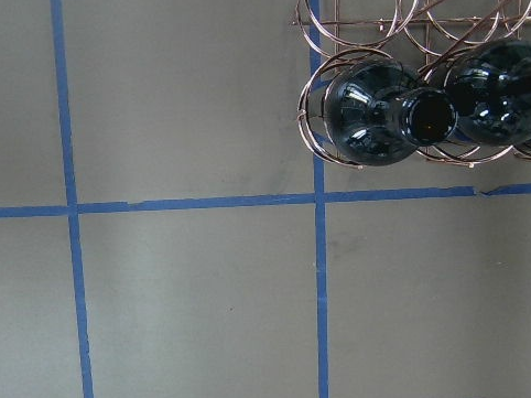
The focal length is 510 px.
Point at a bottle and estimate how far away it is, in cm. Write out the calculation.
Location: (501, 85)
Edges: (521, 41), (521, 142)
Size in pixels = 142 − 41 = 101 px
Real size ≈ 6.7 cm
Distance = focal length × real size / size in pixels = 510 × 6.7 / 101 = 33.8 cm
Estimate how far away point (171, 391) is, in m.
0.53
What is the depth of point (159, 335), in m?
0.53
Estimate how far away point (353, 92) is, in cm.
33.3
